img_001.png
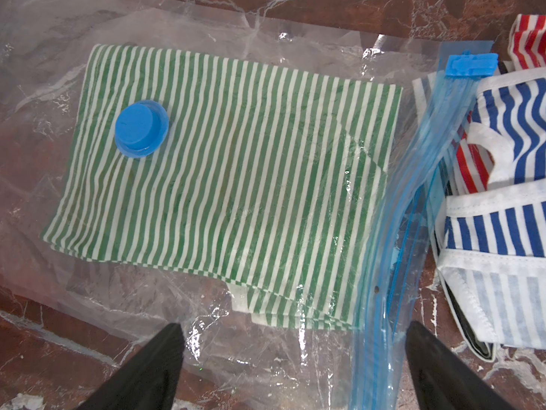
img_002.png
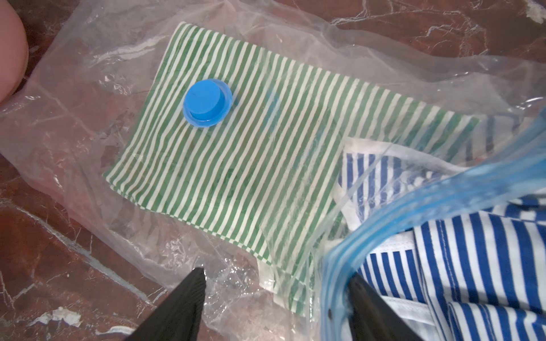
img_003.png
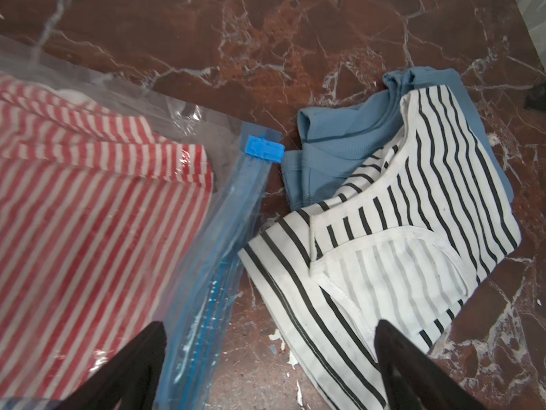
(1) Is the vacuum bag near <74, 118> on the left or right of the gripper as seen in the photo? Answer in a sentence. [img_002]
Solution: That's left.
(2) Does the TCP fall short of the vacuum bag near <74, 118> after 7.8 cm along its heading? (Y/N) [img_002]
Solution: Y
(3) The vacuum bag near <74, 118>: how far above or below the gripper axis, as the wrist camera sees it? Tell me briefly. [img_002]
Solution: About 3.7 cm up.
